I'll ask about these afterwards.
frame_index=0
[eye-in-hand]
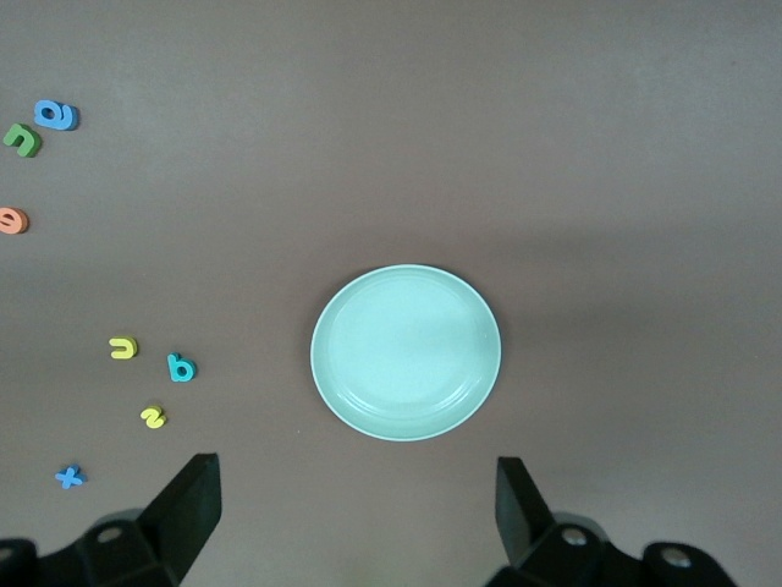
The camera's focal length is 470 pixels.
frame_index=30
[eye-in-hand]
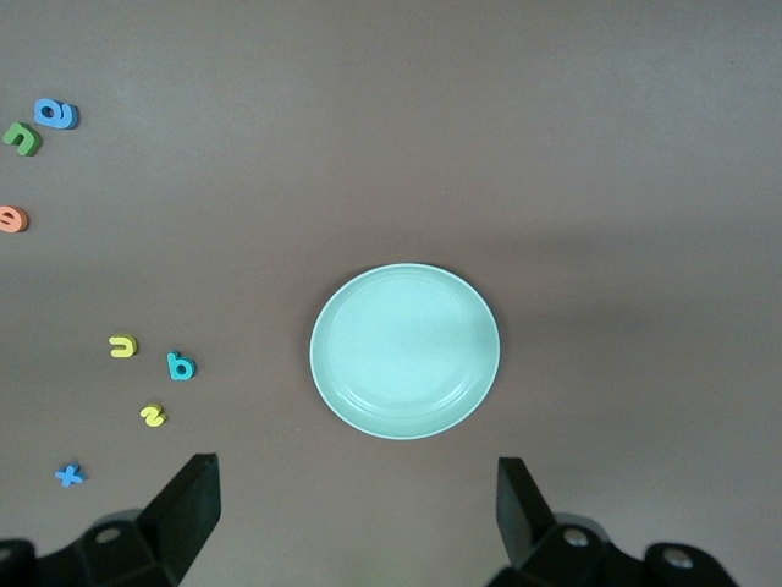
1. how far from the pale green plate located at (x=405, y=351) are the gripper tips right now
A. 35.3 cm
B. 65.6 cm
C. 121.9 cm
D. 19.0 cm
A
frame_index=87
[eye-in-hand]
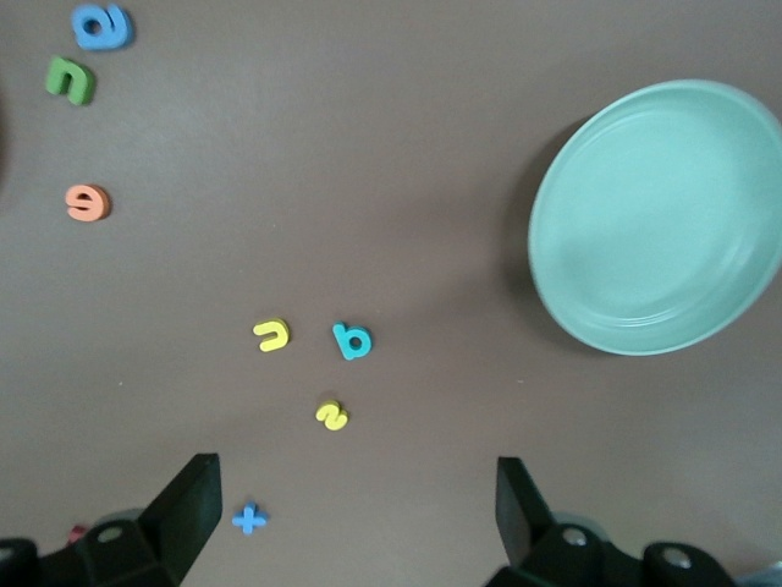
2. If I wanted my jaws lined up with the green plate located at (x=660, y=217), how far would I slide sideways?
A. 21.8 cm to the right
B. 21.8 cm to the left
A
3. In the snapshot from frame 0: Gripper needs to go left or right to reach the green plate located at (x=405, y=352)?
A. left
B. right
B
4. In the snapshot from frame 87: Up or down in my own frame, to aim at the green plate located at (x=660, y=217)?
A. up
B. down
A
